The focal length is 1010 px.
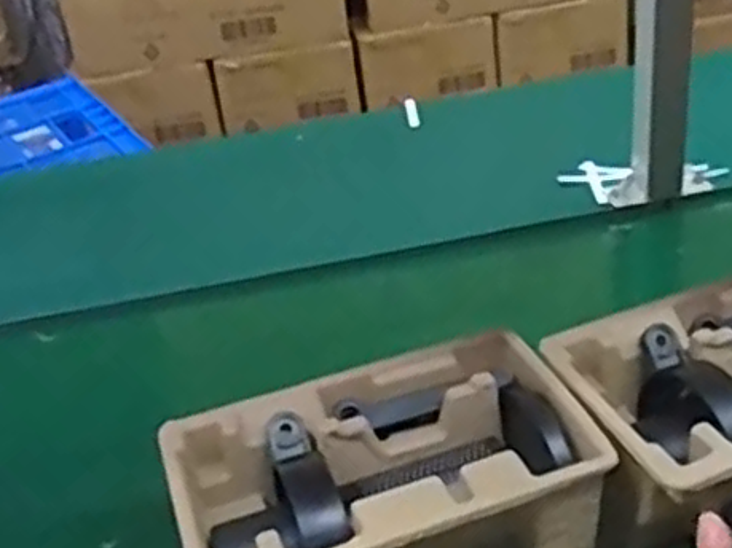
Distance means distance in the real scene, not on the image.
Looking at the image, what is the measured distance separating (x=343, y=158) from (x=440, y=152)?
116 mm

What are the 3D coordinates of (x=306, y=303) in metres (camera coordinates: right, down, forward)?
(-0.052, 0.027, 0.915)

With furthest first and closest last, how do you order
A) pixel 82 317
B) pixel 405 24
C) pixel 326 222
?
pixel 405 24, pixel 326 222, pixel 82 317

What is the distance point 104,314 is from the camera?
3.054 feet

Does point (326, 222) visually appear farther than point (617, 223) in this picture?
Yes

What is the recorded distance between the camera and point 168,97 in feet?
6.16

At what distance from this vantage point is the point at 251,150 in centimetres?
114.8

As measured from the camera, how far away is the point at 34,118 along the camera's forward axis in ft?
5.46

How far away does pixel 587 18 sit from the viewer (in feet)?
6.38

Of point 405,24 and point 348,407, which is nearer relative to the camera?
point 348,407

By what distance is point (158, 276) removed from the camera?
1.08 m

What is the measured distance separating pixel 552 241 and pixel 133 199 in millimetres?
458

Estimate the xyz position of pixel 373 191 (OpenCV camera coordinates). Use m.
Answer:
(0.010, -0.093, 1.148)

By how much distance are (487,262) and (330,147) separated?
12.65 inches

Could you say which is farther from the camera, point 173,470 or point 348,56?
point 348,56

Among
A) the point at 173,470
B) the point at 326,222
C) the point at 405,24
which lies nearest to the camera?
the point at 173,470

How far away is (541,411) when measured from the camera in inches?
22.99

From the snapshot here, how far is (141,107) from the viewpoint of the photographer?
6.144 feet

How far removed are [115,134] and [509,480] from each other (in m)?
1.23

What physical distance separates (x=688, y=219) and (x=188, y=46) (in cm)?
112.6

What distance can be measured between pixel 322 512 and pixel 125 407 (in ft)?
1.28

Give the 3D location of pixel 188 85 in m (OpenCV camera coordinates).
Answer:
(-0.322, -0.345, 1.868)

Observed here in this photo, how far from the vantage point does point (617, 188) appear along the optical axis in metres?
0.99
